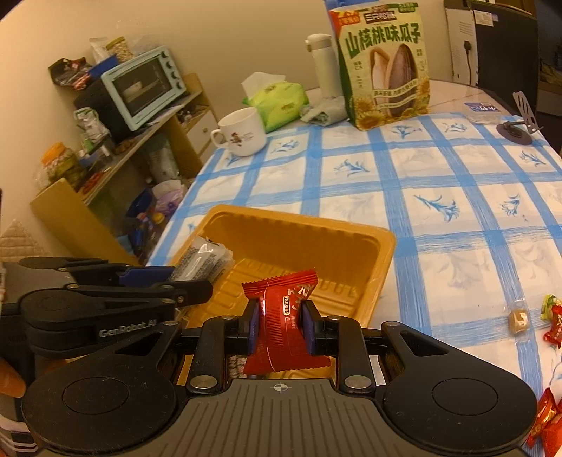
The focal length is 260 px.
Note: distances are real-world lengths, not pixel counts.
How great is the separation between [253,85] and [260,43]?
67.0 cm

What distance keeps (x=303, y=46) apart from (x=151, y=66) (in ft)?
2.266

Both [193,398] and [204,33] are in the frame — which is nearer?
[193,398]

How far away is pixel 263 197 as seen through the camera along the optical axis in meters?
0.406

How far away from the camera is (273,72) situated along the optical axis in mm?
1042

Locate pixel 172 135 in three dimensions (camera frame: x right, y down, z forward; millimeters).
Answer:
(-483, -476, 1028)

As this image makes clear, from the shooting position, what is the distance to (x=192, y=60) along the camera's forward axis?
101.4cm

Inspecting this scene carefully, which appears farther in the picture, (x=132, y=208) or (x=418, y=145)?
(x=132, y=208)

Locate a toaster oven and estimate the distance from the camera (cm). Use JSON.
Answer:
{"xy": [143, 85], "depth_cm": 88.9}

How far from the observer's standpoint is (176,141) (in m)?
1.051

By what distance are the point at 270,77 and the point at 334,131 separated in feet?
0.709

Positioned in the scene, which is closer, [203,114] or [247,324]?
[247,324]

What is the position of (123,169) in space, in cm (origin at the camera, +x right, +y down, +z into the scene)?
(-79.8, -36.8, 111.6)

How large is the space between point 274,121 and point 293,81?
2.270ft

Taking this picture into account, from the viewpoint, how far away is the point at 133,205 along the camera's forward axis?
3.395ft

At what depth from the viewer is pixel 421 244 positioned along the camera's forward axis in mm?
266

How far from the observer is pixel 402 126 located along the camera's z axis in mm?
439

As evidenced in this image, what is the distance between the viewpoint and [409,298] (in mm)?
232

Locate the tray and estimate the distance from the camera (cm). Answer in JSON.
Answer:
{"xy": [304, 252], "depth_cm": 26.9}

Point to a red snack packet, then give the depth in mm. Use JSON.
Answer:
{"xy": [281, 316], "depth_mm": 130}
